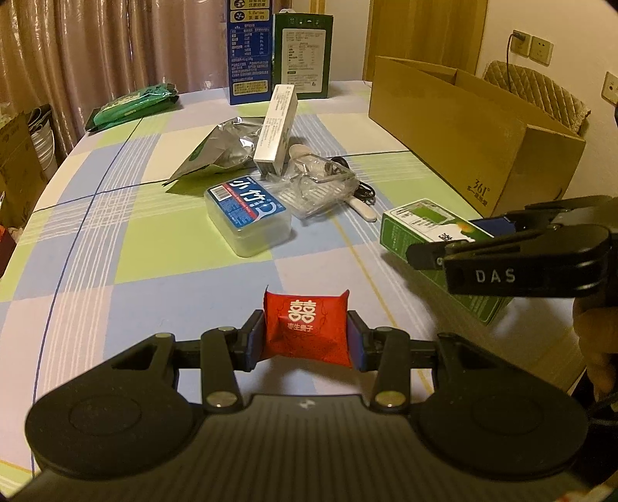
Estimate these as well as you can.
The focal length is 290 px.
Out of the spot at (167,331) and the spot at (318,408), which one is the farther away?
The farther one is the spot at (167,331).
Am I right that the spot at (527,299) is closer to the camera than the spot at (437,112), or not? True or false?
True.
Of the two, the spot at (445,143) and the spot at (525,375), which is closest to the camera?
The spot at (525,375) is the nearer one.
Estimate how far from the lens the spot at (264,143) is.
Depth: 323 mm.
